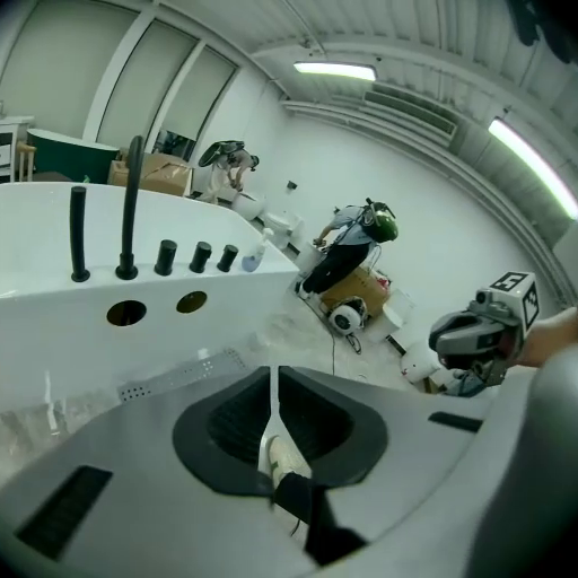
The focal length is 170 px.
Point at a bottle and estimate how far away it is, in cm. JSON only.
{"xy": [250, 262], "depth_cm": 58.2}
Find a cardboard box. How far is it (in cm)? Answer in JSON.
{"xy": [165, 173], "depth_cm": 131.4}
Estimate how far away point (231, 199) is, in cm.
340.2
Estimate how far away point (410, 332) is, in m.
2.169
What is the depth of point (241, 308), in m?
0.767
